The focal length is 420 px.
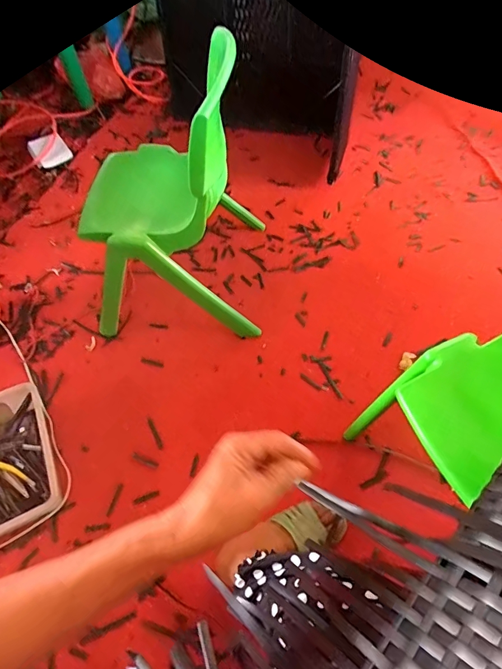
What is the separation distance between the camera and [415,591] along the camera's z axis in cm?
31.0

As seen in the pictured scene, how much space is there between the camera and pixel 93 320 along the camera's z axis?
40.45 inches

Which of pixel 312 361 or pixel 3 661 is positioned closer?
pixel 3 661

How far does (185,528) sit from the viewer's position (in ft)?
0.979

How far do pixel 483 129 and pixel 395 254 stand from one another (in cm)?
75.6

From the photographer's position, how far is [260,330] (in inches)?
39.09

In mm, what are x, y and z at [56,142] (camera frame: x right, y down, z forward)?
(-643, -636, 1376)

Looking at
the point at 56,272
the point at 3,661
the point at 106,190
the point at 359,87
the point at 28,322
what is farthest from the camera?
the point at 359,87

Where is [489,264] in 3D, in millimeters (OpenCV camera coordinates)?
(625, -182, 1089)

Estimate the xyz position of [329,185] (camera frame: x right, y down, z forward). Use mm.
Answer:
(243, -460, 1288)

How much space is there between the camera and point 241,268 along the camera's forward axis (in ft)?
3.637

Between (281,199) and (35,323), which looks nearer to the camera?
(35,323)

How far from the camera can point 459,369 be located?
1.956 feet

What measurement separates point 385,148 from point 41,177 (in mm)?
1123

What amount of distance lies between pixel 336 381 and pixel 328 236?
456mm

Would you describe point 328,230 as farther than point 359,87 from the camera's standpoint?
No

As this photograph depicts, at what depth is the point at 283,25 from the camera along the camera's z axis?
1.273 m

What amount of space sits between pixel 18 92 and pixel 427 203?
64.72 inches

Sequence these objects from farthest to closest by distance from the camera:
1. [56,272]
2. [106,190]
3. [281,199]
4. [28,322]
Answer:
[281,199] > [56,272] > [28,322] > [106,190]

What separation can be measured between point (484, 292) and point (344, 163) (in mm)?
618

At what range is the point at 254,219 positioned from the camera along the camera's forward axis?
45.82 inches

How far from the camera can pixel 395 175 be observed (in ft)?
4.376

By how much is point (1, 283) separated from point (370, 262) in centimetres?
101.0
